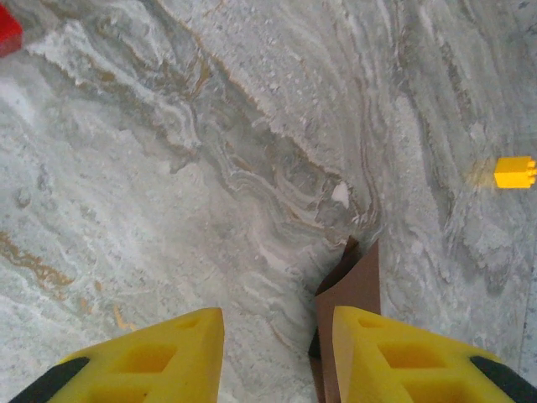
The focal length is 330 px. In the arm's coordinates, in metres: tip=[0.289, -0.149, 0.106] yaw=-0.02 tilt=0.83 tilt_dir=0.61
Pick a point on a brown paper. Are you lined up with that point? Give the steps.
Brown paper: pixel (351, 285)
Spot straight below the gripper: (153, 273)
Offset right in the image ≈ 0.148 m
Offset up in the image ≈ -0.028 m
Image right, in the arm's axes = (cos(yaw), sin(yaw)) = (cos(-0.02), sin(-0.02)) = (1.000, -0.020)
Image up, in the arm's axes = (-sin(yaw), cos(yaw)) = (0.020, 1.000)
Move = offset right * image right + offset up * image up = 0.148 * (1.000, -0.020) + (-0.028) * (0.020, 1.000) = (0.147, -0.031) m
Goal = tip + move = (0.289, -0.149) + (0.147, -0.031) = (0.436, -0.180) m
Distance to move = sqrt(0.147^2 + (-0.031)^2) = 0.150 m
Lined up (within 0.02 m)? 0.150 >= 0.02, so no
